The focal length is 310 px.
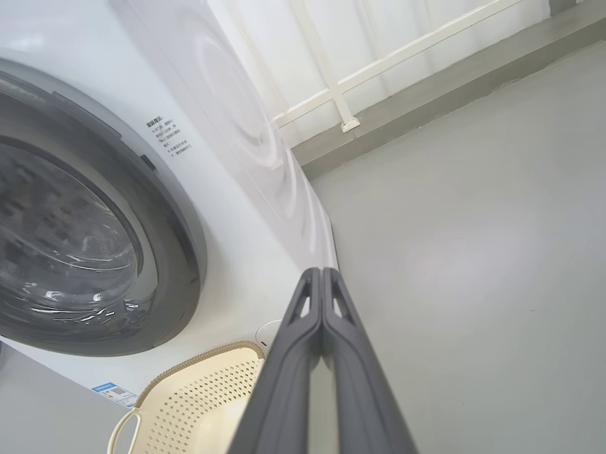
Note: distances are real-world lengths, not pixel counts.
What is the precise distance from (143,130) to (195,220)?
4.97 inches

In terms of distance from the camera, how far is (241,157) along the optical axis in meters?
0.474

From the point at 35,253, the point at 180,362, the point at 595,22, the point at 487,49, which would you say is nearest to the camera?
the point at 35,253

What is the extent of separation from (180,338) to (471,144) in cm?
96.8

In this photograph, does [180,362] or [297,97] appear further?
[297,97]

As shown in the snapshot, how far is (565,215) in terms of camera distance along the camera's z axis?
60.2 centimetres

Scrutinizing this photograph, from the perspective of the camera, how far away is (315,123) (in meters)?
1.415

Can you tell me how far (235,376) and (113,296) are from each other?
27.5cm

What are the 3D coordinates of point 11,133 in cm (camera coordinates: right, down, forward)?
(-33.4, -10.7, 35.8)

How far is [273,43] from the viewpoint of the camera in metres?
1.242

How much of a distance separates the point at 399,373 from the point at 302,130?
115.4 cm

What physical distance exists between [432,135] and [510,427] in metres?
0.983

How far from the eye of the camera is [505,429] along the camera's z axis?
38.9cm

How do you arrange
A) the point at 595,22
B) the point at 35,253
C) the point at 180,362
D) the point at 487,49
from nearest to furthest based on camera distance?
the point at 35,253
the point at 180,362
the point at 595,22
the point at 487,49

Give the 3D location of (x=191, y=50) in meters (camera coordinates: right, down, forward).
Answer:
(-0.164, -0.259, 0.474)

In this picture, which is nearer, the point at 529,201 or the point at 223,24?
the point at 529,201

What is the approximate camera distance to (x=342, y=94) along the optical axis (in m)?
1.298

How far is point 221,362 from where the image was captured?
0.595m

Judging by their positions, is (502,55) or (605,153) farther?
(502,55)

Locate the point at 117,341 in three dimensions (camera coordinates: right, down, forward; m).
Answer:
(-0.336, 0.206, 0.545)

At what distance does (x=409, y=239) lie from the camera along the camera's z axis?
2.539 ft

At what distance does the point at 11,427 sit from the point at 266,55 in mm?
1655

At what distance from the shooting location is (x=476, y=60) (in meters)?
1.231
